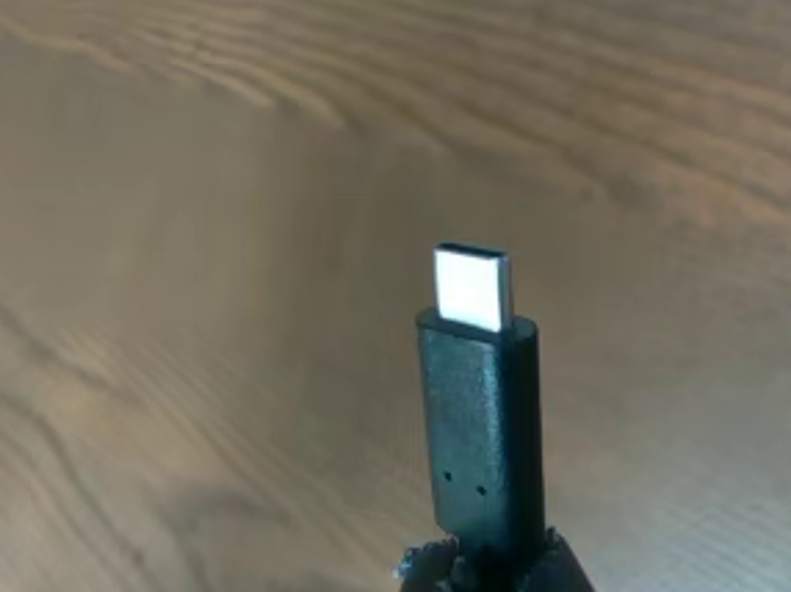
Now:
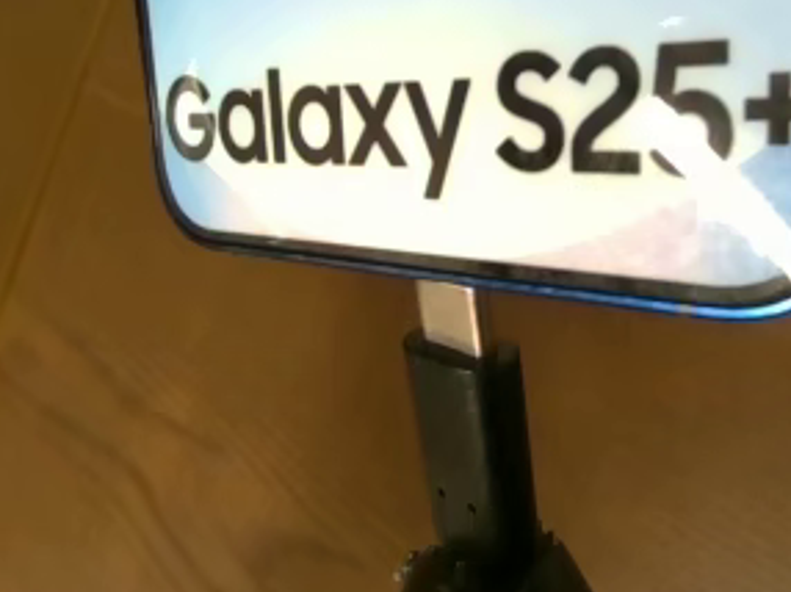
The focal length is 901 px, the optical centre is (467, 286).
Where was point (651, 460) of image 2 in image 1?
[599, 410]
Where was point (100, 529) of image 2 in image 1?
[7, 488]
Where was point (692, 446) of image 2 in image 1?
[642, 395]
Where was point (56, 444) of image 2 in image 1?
out of view
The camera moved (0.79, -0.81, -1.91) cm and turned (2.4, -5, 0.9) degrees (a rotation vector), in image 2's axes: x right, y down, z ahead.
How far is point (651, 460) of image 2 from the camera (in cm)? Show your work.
In image 1: (599, 410)
Lens distortion: small
With the camera's turn undone = (599, 410) rotated by (-2.4, 5, -0.9) degrees = (684, 448)
Parallax in x = 684 − 651 = 33 px
Pixels from centre = 684 − 467 = 217 px
Depth = (focal length × move right − pixels from centre × move ahead) ÷ parallax = (901 × 0.79 − 217 × (-1.91)) ÷ 33 = (711.79 − (-414.47)) ÷ 33 = 1126.26 ÷ 33 = 34.1 cm
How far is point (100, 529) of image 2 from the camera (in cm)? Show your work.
In image 1: (7, 488)
Lens distortion: small
With the camera's turn undone = (7, 488) rotated by (-2.4, 5, -0.9) degrees = (101, 526)
Parallax in y = 526 − 529 = -3 px, too small to triangulate
Depth by eye ≈ 61.0 cm
